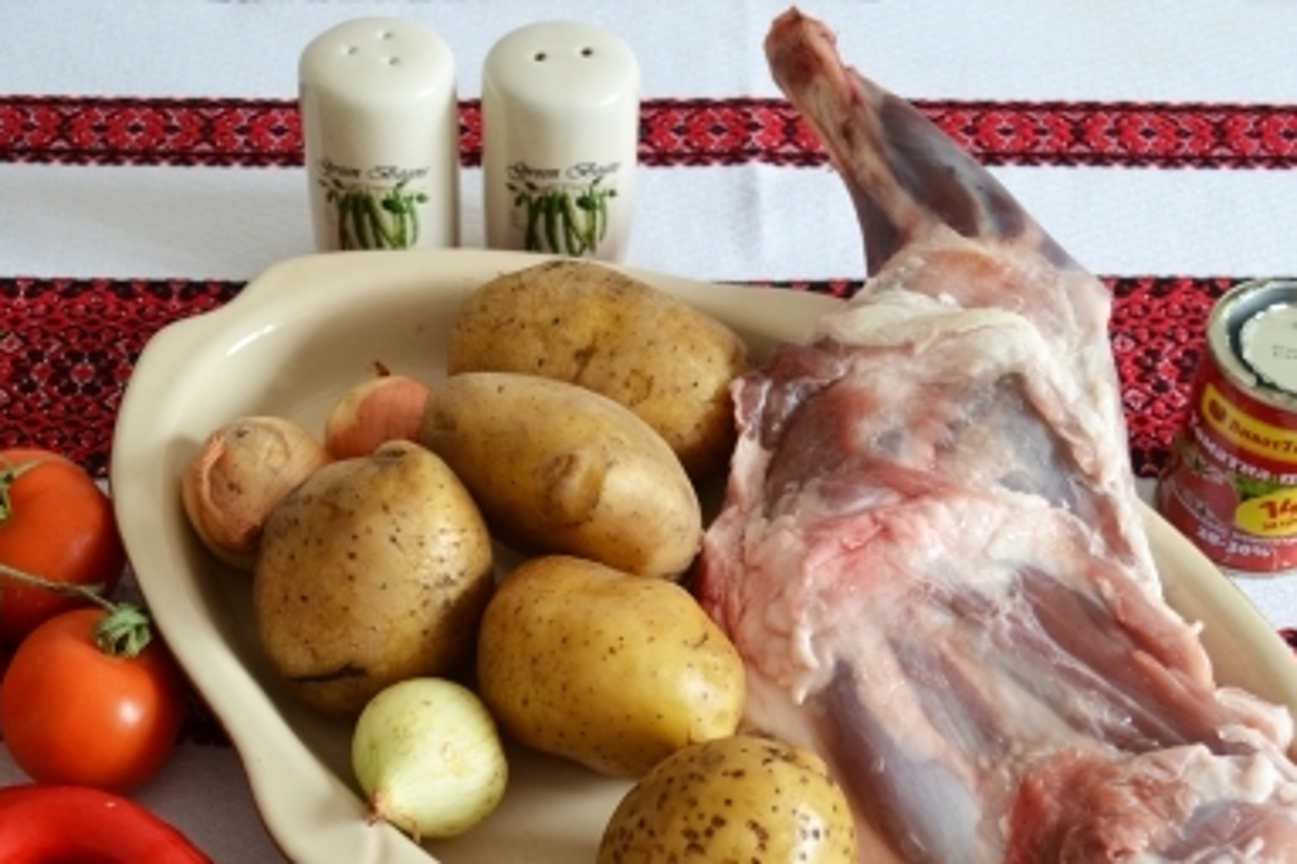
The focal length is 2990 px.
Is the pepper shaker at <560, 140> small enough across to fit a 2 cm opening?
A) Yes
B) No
B
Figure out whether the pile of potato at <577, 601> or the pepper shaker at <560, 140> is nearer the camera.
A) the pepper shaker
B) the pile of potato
B
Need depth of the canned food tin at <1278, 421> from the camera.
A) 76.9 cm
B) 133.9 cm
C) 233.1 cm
A
